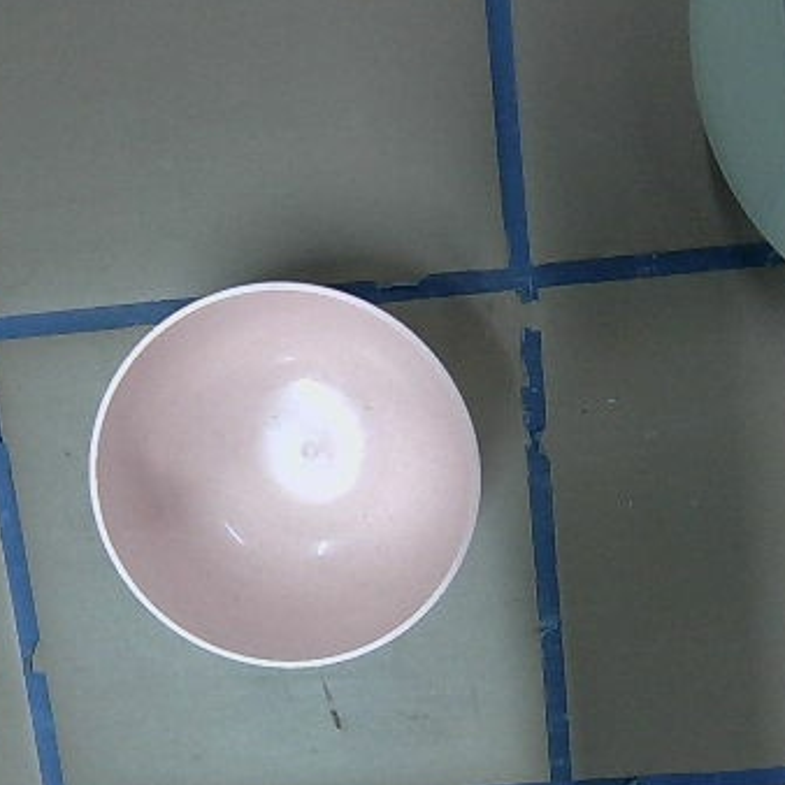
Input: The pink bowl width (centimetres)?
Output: 14.8 cm
